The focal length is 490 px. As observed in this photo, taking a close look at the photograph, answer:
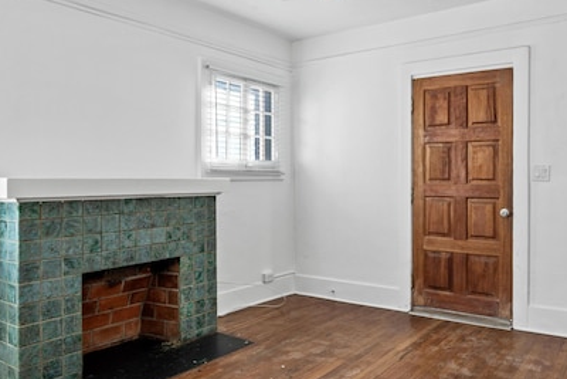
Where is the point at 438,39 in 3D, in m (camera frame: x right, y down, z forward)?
(1.33, -1.29, 4.03)

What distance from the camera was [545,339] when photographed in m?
3.31

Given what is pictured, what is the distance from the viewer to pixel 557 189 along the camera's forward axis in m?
3.42

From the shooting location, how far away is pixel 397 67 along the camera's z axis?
4.30 metres

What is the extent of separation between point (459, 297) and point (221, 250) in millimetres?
2080

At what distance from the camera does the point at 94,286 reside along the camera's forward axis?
3476 mm

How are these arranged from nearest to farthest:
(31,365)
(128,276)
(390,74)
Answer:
(31,365) < (128,276) < (390,74)

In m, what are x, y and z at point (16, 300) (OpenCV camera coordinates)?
(-1.40, 0.59, 2.80)

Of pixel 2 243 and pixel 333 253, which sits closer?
pixel 2 243

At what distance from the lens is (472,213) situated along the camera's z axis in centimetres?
388

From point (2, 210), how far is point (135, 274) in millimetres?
1014

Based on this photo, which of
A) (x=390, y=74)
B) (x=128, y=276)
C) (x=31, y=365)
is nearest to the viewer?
(x=31, y=365)

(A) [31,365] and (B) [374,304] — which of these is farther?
(B) [374,304]

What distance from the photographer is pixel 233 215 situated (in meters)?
4.41

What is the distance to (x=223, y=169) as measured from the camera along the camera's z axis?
4.31 meters

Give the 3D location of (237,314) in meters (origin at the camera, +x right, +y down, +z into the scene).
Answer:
(-0.38, 1.08, 4.28)

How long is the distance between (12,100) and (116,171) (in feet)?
2.55

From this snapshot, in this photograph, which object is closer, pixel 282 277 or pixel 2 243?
pixel 2 243

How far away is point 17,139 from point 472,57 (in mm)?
3292

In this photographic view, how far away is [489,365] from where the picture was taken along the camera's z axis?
291 centimetres

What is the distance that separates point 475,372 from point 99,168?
9.18 ft

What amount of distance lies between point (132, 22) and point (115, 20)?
0.13 m

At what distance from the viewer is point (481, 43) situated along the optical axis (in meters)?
3.79
